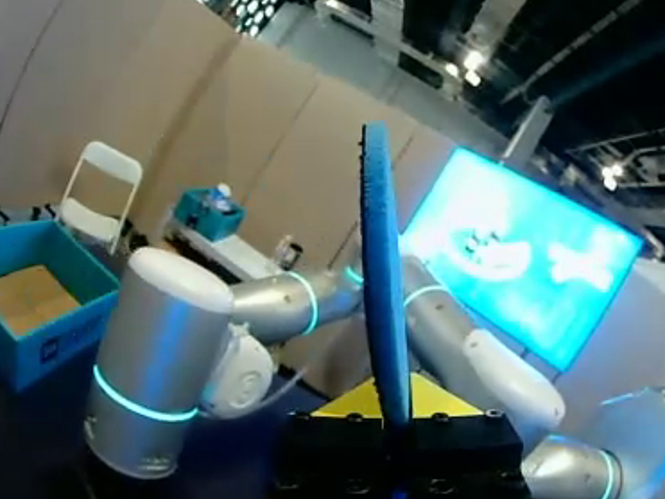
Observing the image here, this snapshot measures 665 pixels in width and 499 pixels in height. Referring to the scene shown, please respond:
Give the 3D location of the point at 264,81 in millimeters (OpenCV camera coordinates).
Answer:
(-526, -1181, 2510)

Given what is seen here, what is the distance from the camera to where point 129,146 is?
8.083 feet

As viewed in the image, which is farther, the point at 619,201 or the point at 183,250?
the point at 619,201

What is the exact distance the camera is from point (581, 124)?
5.278 m

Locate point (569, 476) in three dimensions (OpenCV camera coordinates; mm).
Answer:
(270, 286, 334)

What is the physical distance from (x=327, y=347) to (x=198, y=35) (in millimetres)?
2393

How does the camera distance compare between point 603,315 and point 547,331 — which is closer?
point 603,315

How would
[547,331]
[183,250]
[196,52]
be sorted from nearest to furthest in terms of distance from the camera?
[547,331] → [183,250] → [196,52]

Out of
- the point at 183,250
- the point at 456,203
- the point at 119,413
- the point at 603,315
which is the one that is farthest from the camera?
the point at 183,250

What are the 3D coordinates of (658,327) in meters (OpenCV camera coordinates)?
(2.078, 0.558, 1.751)

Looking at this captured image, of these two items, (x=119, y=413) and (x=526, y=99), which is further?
(x=526, y=99)

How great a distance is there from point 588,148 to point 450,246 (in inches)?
227.99

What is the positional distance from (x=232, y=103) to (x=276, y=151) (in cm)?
56.3

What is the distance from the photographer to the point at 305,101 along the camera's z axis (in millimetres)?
2422

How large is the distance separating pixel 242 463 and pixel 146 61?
2504 millimetres

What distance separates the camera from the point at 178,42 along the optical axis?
2.272 m

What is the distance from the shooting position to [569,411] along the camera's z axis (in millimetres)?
1974

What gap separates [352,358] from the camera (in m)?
2.334

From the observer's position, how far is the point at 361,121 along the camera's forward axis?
2.315 m

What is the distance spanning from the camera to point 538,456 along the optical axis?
1.143 feet

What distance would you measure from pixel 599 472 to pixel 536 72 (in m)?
6.266

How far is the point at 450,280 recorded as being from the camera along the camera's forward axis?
1.722 meters

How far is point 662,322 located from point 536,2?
405.2cm
